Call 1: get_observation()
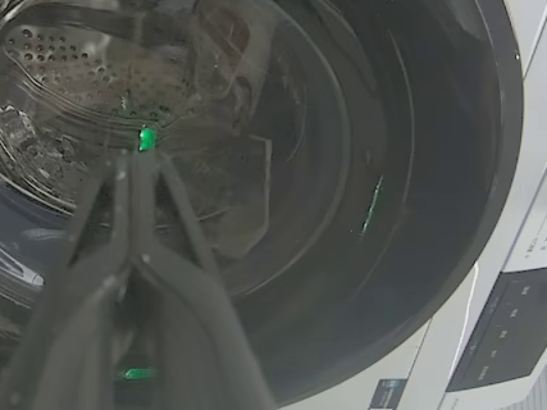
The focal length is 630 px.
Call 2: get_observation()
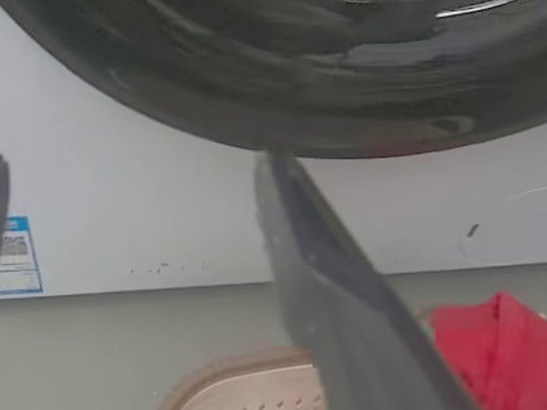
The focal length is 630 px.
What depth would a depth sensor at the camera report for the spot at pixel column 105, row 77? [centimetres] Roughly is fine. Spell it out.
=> Thirty-four centimetres.
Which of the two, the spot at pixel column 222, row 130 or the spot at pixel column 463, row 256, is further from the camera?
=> The spot at pixel column 463, row 256.
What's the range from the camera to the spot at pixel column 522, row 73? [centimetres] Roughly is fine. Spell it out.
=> Forty centimetres.
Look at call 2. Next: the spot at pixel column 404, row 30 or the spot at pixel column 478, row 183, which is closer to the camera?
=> The spot at pixel column 404, row 30.
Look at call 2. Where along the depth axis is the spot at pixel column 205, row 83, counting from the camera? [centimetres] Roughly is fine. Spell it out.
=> Thirty-six centimetres.
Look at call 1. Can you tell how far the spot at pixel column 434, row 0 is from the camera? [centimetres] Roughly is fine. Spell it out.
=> Thirty-four centimetres.
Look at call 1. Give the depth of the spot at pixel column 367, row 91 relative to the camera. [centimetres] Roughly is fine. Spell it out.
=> Thirty-nine centimetres.
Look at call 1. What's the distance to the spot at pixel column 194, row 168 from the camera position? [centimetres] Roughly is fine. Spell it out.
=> Forty-six centimetres.
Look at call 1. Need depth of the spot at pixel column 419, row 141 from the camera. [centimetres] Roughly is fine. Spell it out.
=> Forty centimetres.
